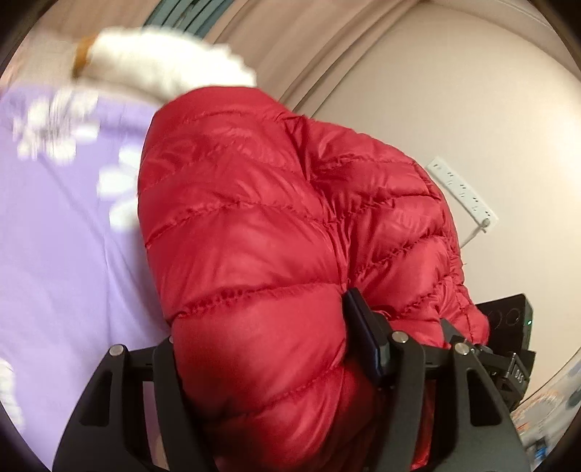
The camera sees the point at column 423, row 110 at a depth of 87 centimetres.
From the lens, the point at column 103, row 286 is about 16 centimetres away.
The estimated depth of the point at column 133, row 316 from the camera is 17 centimetres.
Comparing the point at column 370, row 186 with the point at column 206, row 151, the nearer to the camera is the point at column 206, row 151.
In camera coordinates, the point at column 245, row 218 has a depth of 8 centimetres.
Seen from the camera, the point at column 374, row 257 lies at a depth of 11 centimetres.
